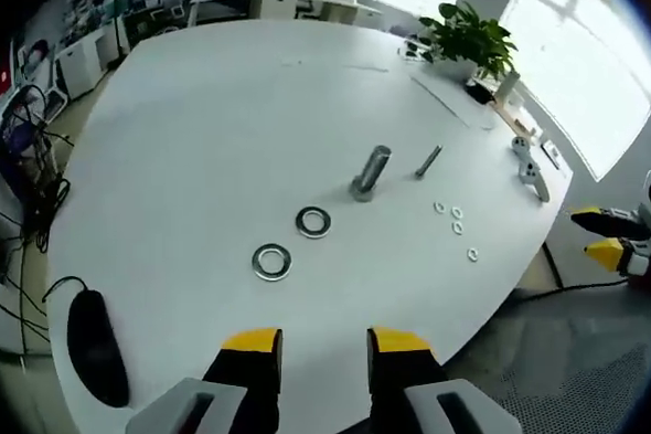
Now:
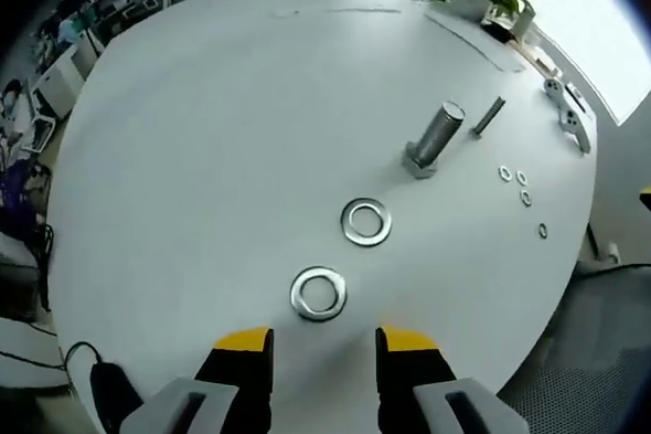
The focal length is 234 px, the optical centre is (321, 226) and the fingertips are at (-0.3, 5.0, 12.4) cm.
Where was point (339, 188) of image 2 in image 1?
[296, 196]
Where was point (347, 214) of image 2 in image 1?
[301, 215]
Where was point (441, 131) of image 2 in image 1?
[376, 167]
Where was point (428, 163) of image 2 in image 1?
[367, 190]
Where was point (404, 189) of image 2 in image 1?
[346, 206]
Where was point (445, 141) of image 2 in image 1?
[378, 174]
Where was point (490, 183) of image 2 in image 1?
[424, 213]
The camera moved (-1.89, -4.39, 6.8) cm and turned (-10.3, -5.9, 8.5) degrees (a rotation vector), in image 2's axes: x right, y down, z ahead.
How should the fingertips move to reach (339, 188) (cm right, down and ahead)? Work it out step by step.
Match in image 1: (296, 196)
Lens distortion: small
Corrected for the turn = (296, 196) rotated by (10.3, 5.9, -8.5) degrees = (312, 155)
Shift in y = 155 - 188 = -33 px
Pixels from centre = 155 - 226 = -71 px
Depth = (focal length × move down - pixels from centre × move ahead) / shift = (234 × (-4.39) - (-71) × 6.8) / (-33) = (-1027.26 - (-482.8)) / (-33) = -544.46 / (-33) = 16.5 cm
Right of the camera = (x - centre x) × depth / focal length = (339 - 321) × 16.5 / 234 = 1.3 cm
Down from the camera = (y - centre y) × depth / focal length = (188 - 226) × 16.5 / 234 = -2.7 cm
From the fingertips = (right, down, depth) - fingertips = (1.3, -2.7, 16.5) - (-0.3, 5.0, 12.4) = (1.6, -7.7, 4.1) cm
Between the fingers? no
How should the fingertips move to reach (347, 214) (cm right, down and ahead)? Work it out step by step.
Match in image 1: (301, 215)
Lens distortion: small
Corrected for the turn = (301, 215) rotated by (10.3, 5.9, -8.5) degrees = (320, 174)
Shift in y = 174 - 214 = -40 px
Pixels from centre = 174 - 226 = -52 px
Depth = (focal length × move down - pixels from centre × move ahead) / shift = (234 × (-4.39) - (-52) × 6.8) / (-40) = (-1027.26 - (-353.6)) / (-40) = -673.66 / (-40) = 16.8 cm
Right of the camera = (x - centre x) × depth / focal length = (347 - 321) × 16.8 / 234 = 1.9 cm
Down from the camera = (y - centre y) × depth / focal length = (214 - 226) × 16.8 / 234 = -0.9 cm
From the fingertips = (right, down, depth) - fingertips = (1.9, -0.9, 16.8) - (-0.3, 5.0, 12.4) = (2.2, -5.9, 4.4) cm
Between the fingers? no
